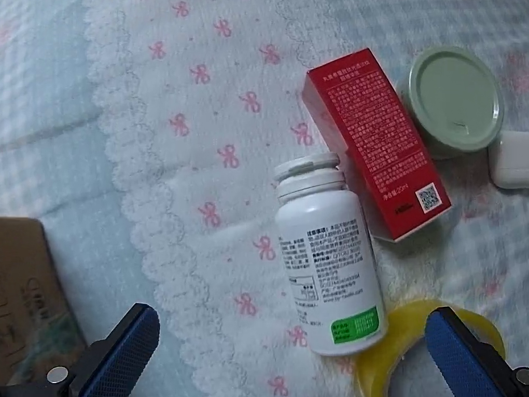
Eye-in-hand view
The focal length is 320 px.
If a curtain were drawn across the photo starting from the right edge, would the red carton near x=371, y=144 be hidden before the centre is?
1. yes
2. no
1
Rotating the image by a full turn, which half holds the pale green tin near x=455, y=100, left or right?
1. right
2. left
1
If the camera swivels sideways, in which direction, right or left, does the pale green tin near x=455, y=100 get centred before it is lost?
1. right
2. left
1
